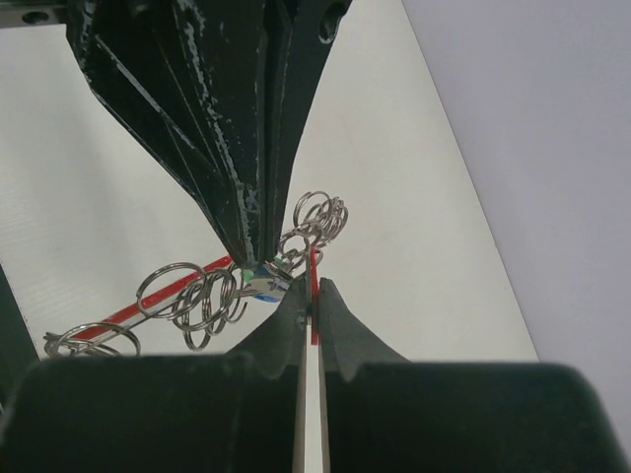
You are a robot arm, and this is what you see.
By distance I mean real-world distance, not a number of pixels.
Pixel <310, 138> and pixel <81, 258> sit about thirty-two centimetres from each other.
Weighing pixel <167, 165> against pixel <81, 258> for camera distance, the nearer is pixel <167, 165>.
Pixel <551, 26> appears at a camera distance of fifty-four centimetres.
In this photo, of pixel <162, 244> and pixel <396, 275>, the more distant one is pixel <396, 275>.
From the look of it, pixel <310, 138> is fifty-three centimetres from the camera.
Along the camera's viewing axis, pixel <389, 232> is fifty-eight centimetres out.
